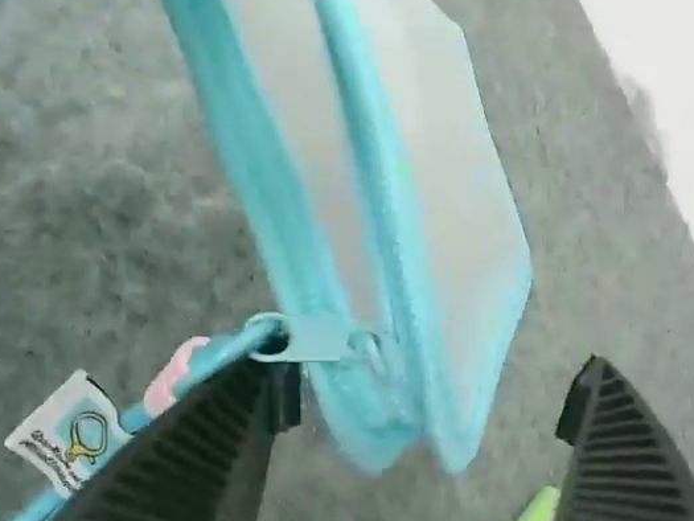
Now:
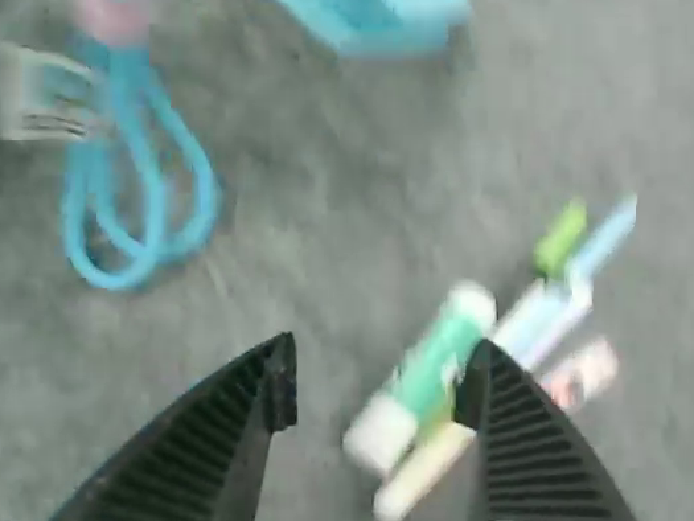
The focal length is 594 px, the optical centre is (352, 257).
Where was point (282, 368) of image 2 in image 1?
on the gripper
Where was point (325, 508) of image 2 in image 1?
out of view
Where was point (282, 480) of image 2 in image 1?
out of view
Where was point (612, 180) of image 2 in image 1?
hidden
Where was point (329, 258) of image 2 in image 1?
[286, 517]
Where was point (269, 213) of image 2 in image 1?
hidden
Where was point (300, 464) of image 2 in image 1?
out of view
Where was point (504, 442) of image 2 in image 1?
on the gripper
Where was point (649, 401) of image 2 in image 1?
out of view
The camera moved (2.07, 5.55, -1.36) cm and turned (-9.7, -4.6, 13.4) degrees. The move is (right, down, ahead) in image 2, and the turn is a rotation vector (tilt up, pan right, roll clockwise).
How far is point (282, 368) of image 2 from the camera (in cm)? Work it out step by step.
In image 1: it moves with the camera, so can't triangulate
Depth by eye: about 11.8 cm
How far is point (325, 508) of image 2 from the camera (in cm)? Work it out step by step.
In image 1: out of view, so can't triangulate
Depth by eye: about 21.3 cm
